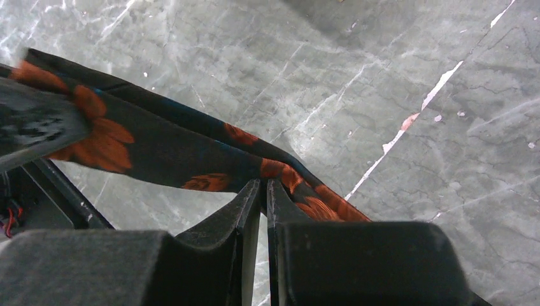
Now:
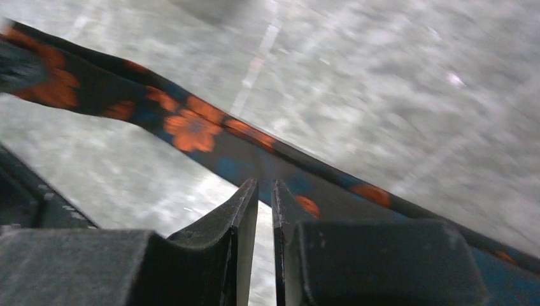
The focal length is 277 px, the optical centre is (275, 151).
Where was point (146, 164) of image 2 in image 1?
hidden
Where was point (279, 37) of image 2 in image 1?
[454, 88]
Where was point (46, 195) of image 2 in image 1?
[89, 216]
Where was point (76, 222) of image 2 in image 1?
hidden
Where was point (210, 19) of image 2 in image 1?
[337, 35]
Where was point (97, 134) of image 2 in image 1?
hidden
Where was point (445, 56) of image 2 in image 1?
out of view
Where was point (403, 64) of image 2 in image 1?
out of view
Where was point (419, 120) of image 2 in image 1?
out of view
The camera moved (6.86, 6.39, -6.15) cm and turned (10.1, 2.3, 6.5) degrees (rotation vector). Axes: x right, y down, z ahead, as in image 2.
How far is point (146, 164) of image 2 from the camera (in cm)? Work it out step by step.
Same point in image 1: hidden, so can't triangulate
Estimated depth ≈ 22.6 cm
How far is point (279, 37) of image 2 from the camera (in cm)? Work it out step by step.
Same point in image 1: (454, 88)
Lens distortion: small
Corrected for the turn = (454, 88) rotated by (-10.1, -2.3, -6.5) degrees = (429, 121)
Shift in x = 429 − 279 = 150 px
Pixels from centre = 429 − 275 = 154 px
Depth = (focal length × move right − pixels from centre × move ahead) / shift = (277 × 6.86 − 154 × (-6.15)) / 150 = (1900.22 − (-947.1)) / 150 = 2847.32 / 150 = 19.0 cm
